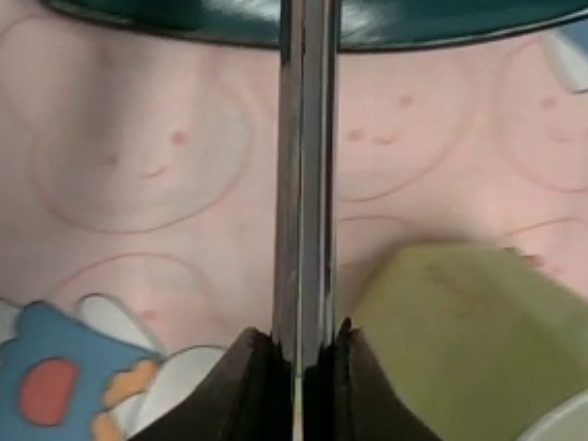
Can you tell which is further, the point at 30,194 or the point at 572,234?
the point at 572,234

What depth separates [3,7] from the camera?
0.222 metres

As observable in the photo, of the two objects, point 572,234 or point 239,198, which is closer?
point 239,198

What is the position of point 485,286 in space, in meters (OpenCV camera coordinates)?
(0.057, 0.020, 0.240)

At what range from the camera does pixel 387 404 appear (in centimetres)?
10.5

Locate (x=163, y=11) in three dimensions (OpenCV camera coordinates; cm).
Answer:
(-3.4, -5.4, 21.5)

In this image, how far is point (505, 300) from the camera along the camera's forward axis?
228 mm

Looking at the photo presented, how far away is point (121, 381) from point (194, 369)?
0.024 metres

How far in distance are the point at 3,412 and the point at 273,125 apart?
12.7 centimetres

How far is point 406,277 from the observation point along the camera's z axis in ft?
0.866

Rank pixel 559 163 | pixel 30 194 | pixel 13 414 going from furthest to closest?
1. pixel 559 163
2. pixel 13 414
3. pixel 30 194

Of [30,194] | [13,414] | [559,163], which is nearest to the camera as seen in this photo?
[30,194]

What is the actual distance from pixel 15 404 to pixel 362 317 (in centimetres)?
11.6

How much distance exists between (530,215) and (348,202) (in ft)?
0.237

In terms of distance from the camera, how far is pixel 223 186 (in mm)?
257

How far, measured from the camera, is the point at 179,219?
0.257m

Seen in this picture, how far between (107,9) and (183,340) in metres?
0.113

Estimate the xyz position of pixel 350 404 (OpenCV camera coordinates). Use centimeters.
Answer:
(0.7, 2.4, 10.5)

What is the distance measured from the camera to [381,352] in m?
0.242

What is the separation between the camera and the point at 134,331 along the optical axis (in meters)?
0.268

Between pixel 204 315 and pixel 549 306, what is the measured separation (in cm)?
11.3

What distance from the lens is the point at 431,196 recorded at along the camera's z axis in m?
0.279
